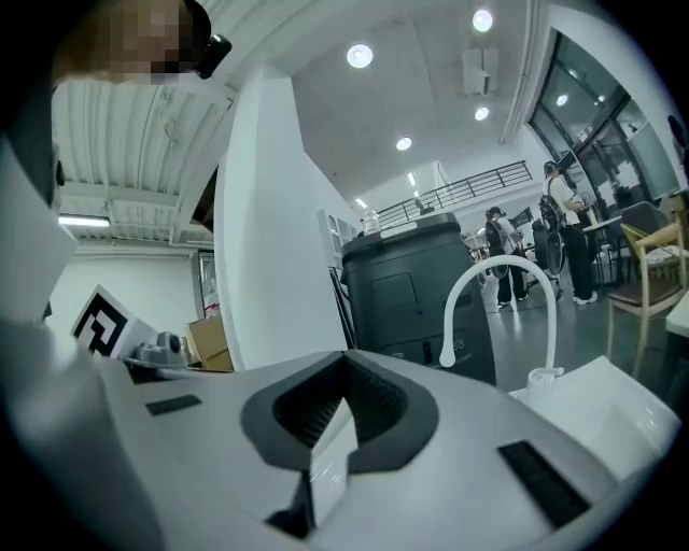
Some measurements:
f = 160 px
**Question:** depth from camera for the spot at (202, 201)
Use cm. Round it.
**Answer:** 176 centimetres

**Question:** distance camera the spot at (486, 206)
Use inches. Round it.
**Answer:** 161 inches

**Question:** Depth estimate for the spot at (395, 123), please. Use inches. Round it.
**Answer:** 141 inches

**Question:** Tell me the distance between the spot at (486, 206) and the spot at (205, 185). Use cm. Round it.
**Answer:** 691 centimetres

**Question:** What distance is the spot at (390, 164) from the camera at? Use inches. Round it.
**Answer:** 197 inches

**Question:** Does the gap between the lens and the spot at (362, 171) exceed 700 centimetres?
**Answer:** nope

